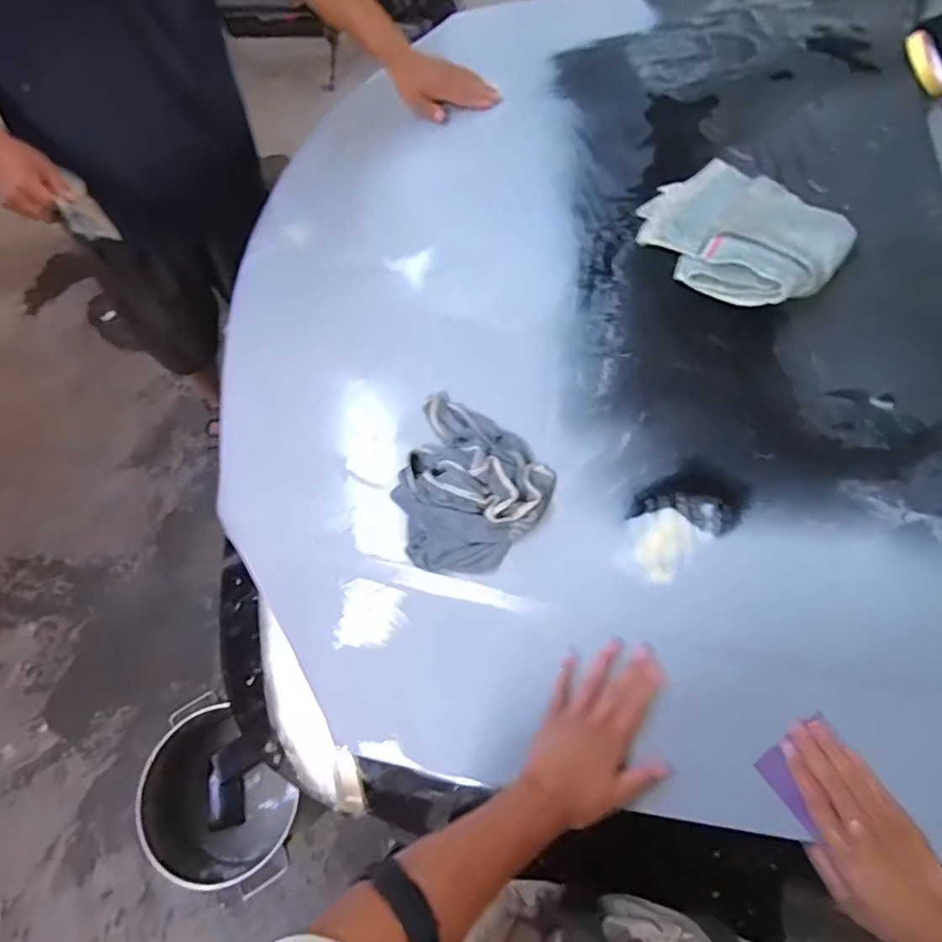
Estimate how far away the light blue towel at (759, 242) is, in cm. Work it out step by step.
Edge pixels: (656, 195), (828, 282)
Real size ≈ 24.8 cm
Size in pixels = √((828 − 656)² + (282 − 195)²) = 193 px
Focal length ≈ 580 px
Depth = focal length × real size / size in pixels = 580 × 24.8 / 193 = 74.5 cm
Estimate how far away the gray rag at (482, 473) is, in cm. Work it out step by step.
Edge pixels: (487, 417), (430, 572)
Real size ≈ 18.8 cm
Size in pixels = √((487 − 430)² + (572 − 417)²) = 165 px
Depth = focal length × real size / size in pixels = 580 × 18.8 / 165 = 66.1 cm
